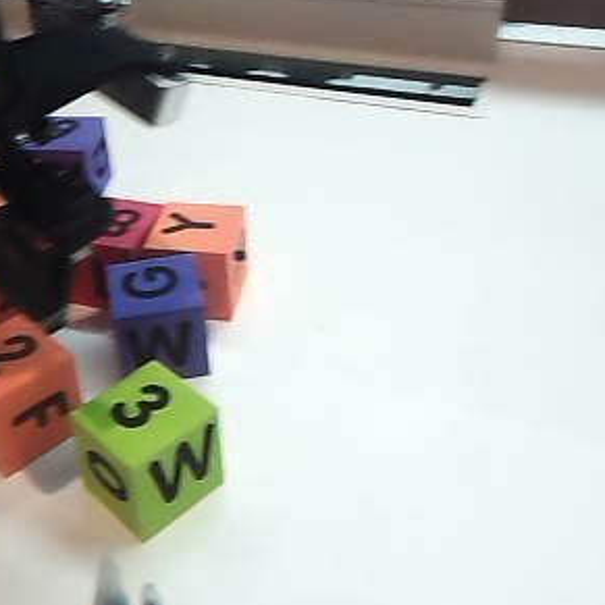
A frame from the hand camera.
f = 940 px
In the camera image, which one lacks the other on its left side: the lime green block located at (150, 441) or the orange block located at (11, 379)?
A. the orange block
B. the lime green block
A. the orange block

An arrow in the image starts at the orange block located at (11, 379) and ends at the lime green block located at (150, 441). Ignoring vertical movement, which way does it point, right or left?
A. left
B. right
B. right

